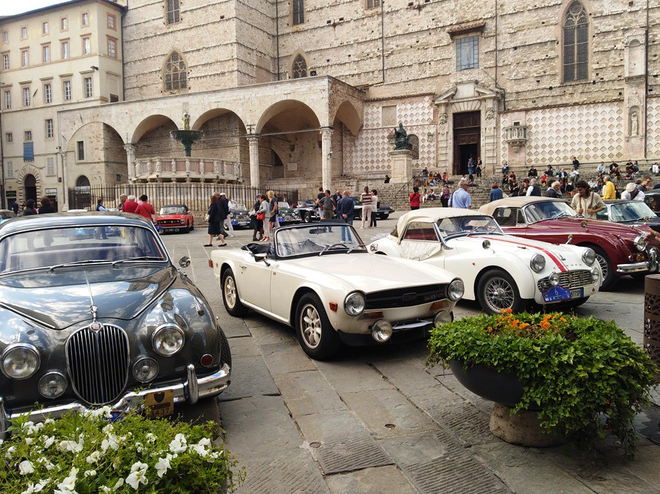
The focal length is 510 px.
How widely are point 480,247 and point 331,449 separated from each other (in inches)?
176

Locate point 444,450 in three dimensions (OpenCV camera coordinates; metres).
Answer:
(0.76, 1.34, 3.36)

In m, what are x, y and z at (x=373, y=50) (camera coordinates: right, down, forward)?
(2.87, -12.96, 33.57)

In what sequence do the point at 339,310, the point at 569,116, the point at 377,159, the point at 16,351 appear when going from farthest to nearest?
1. the point at 377,159
2. the point at 569,116
3. the point at 339,310
4. the point at 16,351

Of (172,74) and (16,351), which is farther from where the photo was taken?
(172,74)

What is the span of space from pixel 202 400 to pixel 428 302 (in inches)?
94.4

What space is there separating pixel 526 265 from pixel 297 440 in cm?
410

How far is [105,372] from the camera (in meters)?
3.40

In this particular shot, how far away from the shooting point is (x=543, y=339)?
120 inches

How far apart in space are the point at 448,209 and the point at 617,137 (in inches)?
920

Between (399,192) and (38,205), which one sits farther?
(38,205)

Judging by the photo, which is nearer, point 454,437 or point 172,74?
point 454,437

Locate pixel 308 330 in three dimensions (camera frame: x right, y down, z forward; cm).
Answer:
(-23, 88, 541)

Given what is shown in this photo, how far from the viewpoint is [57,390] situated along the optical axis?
330 centimetres

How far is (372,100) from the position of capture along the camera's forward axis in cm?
3343

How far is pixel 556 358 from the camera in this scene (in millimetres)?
2925

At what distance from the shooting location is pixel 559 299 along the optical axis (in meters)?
6.49

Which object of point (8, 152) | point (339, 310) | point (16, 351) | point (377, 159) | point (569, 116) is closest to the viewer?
point (16, 351)

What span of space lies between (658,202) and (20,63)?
1880 inches

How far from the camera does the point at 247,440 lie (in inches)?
142

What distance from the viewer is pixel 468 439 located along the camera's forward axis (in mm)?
3484

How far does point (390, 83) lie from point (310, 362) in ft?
99.8

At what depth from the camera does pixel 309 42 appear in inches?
1424
